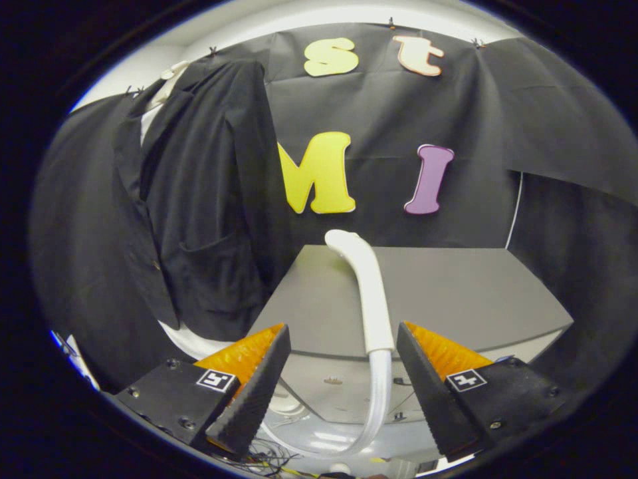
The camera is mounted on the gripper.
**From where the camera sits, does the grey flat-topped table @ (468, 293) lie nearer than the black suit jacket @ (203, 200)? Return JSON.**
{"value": true}

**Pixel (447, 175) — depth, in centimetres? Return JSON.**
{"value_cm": 63}

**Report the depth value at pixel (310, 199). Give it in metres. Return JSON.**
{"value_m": 0.73}

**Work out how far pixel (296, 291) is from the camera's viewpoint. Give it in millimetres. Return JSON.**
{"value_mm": 353}

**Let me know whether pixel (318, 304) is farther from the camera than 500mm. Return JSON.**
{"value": false}

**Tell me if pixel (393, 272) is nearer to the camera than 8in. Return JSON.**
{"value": false}

